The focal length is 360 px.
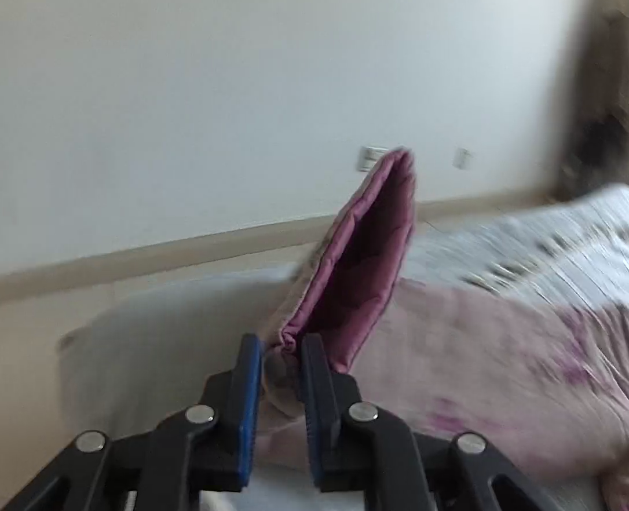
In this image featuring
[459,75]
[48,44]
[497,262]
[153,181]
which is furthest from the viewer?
[459,75]

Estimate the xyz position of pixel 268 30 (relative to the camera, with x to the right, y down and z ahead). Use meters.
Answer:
(-0.101, -0.549, 0.734)

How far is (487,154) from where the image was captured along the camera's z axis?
145.1 centimetres

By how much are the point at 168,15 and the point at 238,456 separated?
32.92 inches

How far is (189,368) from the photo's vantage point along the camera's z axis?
0.225 meters

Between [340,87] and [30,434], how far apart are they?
1.192 m

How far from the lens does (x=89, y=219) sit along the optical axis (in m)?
0.775

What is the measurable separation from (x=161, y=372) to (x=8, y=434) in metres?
0.705

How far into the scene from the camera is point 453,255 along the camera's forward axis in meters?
0.428

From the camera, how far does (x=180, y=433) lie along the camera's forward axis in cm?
6.6

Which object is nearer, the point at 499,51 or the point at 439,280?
the point at 439,280

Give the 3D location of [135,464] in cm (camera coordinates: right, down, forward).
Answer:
(-3.9, 4.7, 6.1)

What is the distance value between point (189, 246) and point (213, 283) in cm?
72.5

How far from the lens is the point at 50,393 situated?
0.610m

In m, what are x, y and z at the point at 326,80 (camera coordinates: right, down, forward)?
(0.042, -0.483, 0.894)

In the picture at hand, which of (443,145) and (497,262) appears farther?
(443,145)

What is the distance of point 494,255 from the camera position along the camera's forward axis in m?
0.445

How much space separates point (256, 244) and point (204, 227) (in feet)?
0.598

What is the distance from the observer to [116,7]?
52.6cm

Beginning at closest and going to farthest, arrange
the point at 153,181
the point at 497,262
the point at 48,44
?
1. the point at 497,262
2. the point at 48,44
3. the point at 153,181

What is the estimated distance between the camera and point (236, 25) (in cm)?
69.0

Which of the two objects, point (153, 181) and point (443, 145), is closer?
point (153, 181)

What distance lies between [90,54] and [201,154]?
0.390 meters
